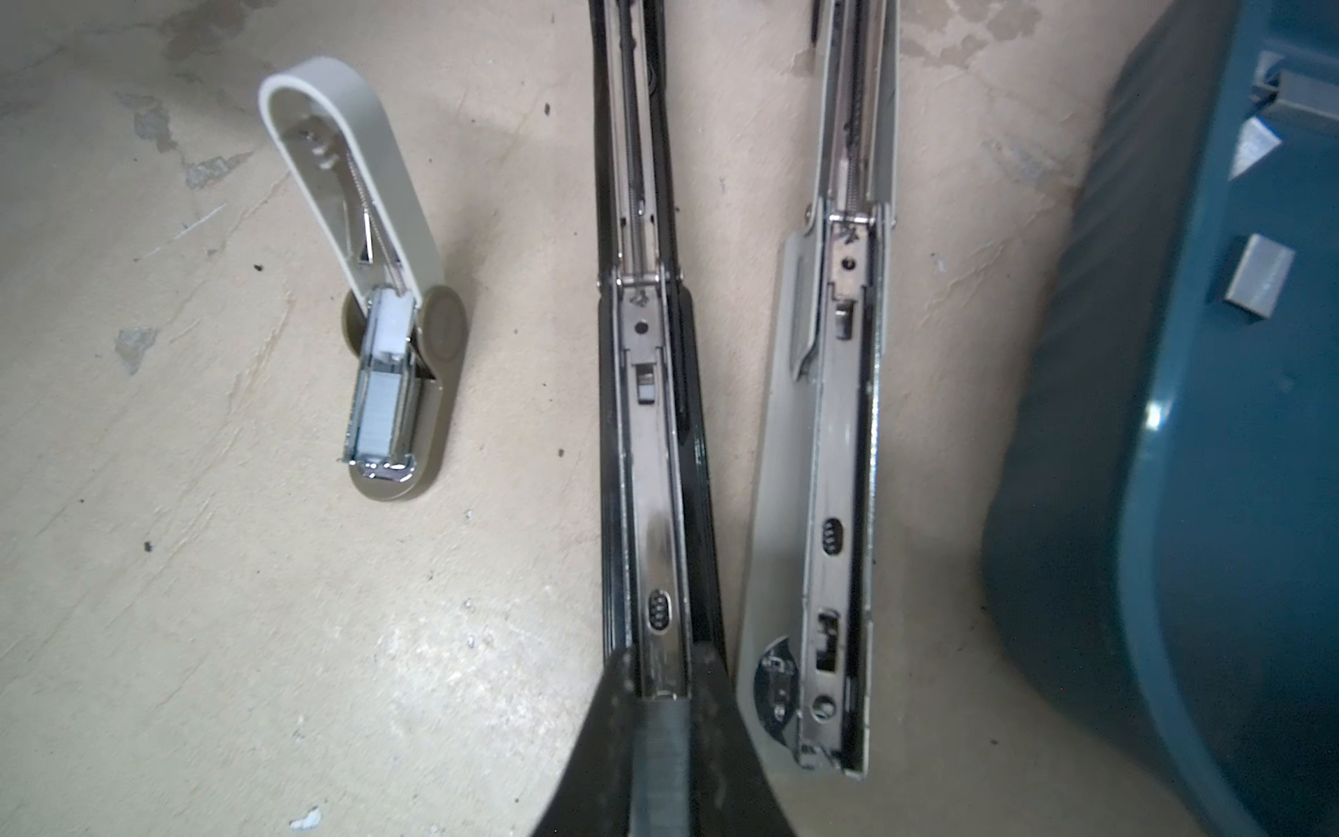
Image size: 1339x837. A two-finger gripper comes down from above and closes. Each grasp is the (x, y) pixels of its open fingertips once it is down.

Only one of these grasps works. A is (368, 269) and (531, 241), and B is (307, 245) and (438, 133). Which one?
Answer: B

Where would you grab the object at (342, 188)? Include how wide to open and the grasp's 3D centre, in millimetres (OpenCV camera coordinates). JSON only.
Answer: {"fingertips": [[296, 234], [453, 208]], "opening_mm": 46, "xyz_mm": [-80, -50, 131]}

